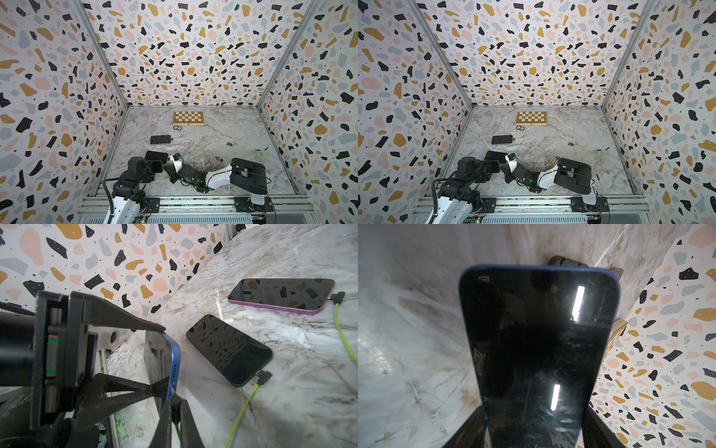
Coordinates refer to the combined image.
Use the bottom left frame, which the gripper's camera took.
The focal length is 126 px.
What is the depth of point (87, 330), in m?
0.106
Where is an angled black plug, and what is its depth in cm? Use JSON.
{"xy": [263, 376], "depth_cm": 15.8}
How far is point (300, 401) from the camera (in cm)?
13.3
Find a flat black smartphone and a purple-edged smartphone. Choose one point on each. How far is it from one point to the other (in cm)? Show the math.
Flat black smartphone: pixel (228, 348), depth ≈ 20.5 cm
Purple-edged smartphone: pixel (281, 294), depth ≈ 21.8 cm
Gap across the image ≈ 13.0 cm
Depth gap = 21.8 - 20.5 = 1.3 cm
Total distance = sqrt(gap across the image^2 + depth gap^2) = sqrt(13.0^2 + 1.3^2) = 13.1 cm
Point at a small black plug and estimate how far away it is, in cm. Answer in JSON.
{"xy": [175, 410], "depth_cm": 8.4}
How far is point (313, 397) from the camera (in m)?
0.130
